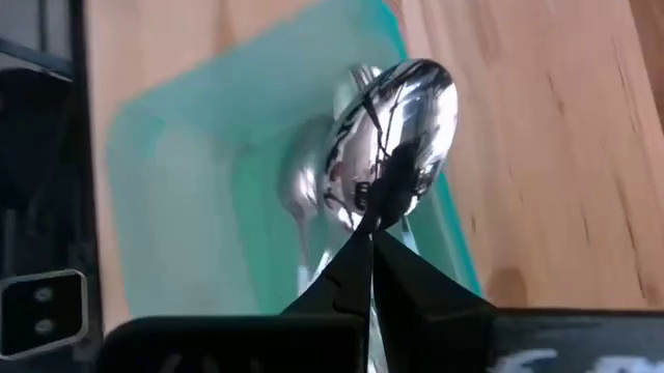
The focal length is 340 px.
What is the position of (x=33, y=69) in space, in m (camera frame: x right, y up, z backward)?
(-0.231, 0.089, -0.253)

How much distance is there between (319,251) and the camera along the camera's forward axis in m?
0.172

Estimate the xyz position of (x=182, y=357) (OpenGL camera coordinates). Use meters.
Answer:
(-0.017, -0.018, -0.036)

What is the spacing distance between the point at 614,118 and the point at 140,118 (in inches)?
10.21

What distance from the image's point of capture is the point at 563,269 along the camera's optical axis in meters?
0.136

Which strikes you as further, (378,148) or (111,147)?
(111,147)

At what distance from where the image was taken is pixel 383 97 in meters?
0.116

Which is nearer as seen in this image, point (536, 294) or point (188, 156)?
point (536, 294)

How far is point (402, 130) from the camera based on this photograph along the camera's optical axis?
11.5 centimetres

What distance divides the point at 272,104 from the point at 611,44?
0.157 meters

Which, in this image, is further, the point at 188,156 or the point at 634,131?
the point at 188,156

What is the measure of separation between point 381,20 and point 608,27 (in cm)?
9.6

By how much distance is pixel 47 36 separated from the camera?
258 mm

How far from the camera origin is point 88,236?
9.12 inches

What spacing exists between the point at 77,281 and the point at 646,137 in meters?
0.310

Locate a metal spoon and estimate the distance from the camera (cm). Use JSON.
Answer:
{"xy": [379, 211], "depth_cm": 11.7}

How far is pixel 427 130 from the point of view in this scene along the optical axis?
0.379 ft

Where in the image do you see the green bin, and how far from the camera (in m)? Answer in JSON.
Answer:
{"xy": [177, 187], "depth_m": 0.209}

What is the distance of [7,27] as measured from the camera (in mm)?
269
